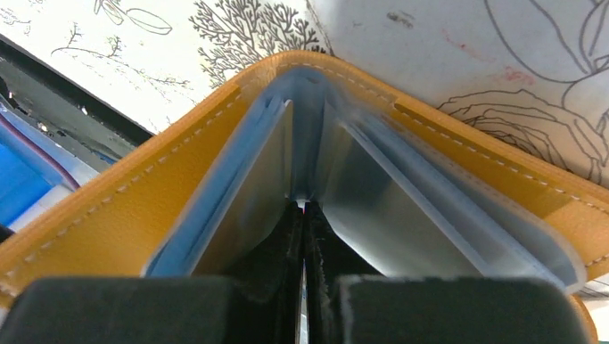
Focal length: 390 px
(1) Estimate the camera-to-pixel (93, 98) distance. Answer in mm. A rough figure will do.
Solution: 223
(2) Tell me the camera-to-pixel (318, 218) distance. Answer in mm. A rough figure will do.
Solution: 121
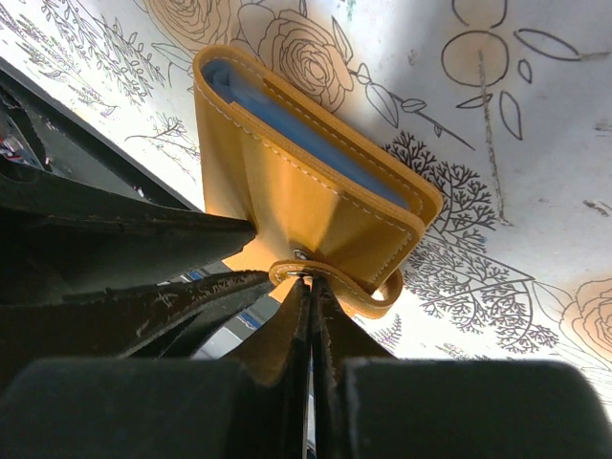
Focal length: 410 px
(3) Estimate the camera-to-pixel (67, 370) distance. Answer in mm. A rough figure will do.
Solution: 34
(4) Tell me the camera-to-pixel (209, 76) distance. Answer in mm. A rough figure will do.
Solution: 112
